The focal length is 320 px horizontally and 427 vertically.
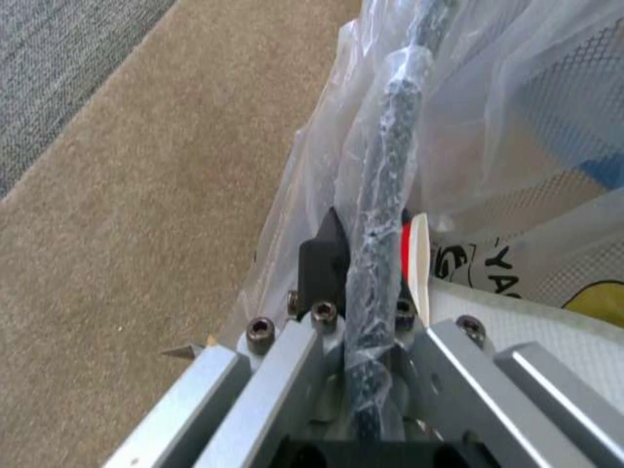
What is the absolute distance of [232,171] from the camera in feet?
1.316

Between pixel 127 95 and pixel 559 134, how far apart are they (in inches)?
17.69

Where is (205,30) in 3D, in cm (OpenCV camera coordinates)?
(-15.5, -22.6, 46.0)

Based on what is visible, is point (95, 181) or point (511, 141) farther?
point (95, 181)

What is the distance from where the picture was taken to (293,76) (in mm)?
466

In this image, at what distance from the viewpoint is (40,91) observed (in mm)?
403

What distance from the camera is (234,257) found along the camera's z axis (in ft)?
1.217

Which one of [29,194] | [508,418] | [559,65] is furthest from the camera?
[29,194]

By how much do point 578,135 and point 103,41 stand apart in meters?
0.544

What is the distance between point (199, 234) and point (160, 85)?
17.1 centimetres

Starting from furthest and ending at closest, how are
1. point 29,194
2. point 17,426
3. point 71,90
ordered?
point 71,90 > point 29,194 > point 17,426

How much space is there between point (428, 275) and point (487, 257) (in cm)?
4.5

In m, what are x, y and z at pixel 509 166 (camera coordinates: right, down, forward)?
(0.131, -0.035, 0.208)

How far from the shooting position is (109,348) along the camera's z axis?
31.5 cm

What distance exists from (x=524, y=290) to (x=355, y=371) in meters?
0.187

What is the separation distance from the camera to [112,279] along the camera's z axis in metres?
0.334

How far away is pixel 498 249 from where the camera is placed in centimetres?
23.4

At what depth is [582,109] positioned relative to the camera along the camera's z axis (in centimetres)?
16.9

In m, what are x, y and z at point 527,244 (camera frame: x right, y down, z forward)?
(0.150, 0.004, 0.219)

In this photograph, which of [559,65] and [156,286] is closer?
[559,65]

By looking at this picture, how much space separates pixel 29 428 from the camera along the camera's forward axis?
11.15 inches

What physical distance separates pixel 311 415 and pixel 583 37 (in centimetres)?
18.3

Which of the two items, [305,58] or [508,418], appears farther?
[305,58]
